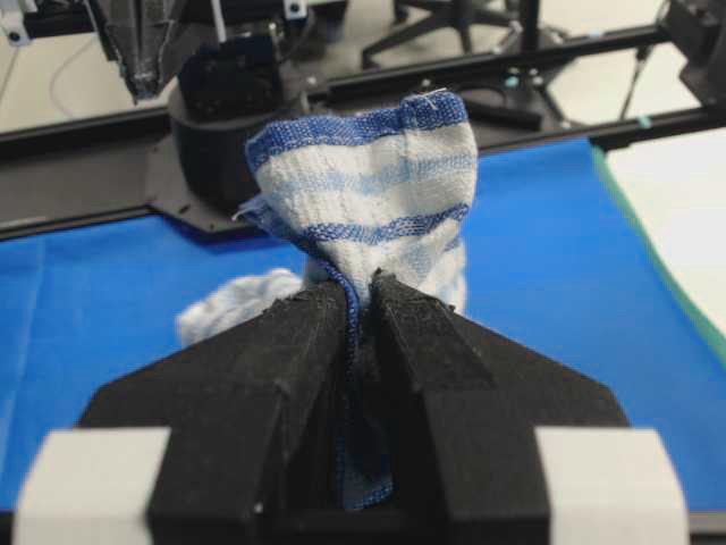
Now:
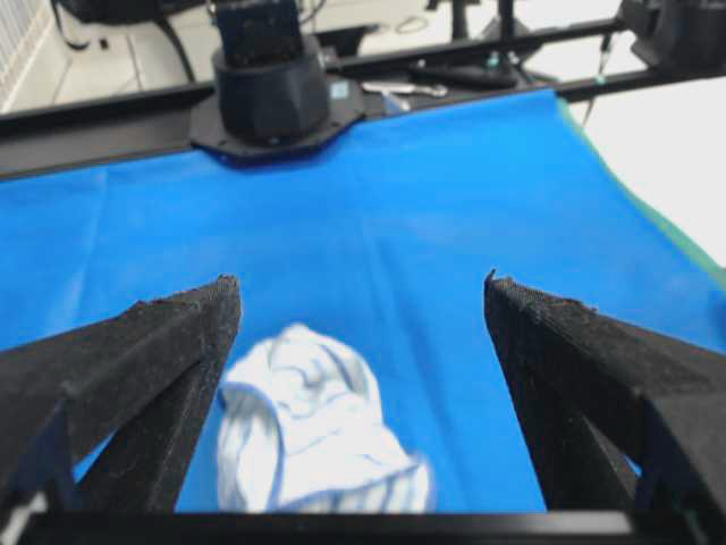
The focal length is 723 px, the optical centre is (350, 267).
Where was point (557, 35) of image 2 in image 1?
[588, 46]
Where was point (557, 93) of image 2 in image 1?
[592, 141]
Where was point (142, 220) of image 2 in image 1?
[84, 323]
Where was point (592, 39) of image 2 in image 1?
[628, 50]
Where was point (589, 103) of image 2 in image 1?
[625, 149]
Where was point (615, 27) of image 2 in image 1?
[656, 38]
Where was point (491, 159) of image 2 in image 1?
[515, 242]
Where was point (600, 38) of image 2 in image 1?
[637, 48]
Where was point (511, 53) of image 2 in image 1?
[533, 71]
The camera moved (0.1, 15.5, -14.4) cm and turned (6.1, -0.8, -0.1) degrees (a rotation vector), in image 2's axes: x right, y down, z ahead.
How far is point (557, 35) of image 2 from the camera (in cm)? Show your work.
In image 1: (588, 46)
Lens distortion: small
Without the rotation = (588, 46) rotated by (-6.1, 0.8, 0.1) degrees = (593, 127)
Shift in y = 127 − 35 = 92 px
Pixels from centre = 127 − 267 = -140 px
Depth = (focal length × move down − pixels from centre × move ahead) / shift = (723 × 15.5 − (-140) × (-14.4)) / 92 = (11206.5 − 2016) / 92 = 9190.5 / 92 = 99.9 cm
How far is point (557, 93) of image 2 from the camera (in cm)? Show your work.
In image 1: (592, 141)
Lens distortion: small
Without the rotation = (592, 141) rotated by (-6.1, 0.8, 0.1) degrees = (600, 219)
Shift in y = 219 − 93 = 126 px
Pixels from centre = 219 − 267 = -48 px
Depth = (focal length × move down − pixels from centre × move ahead) / shift = (723 × 15.5 − (-48) × (-14.4)) / 126 = (11206.5 − 691.2) / 126 = 10515.3 / 126 = 83.5 cm
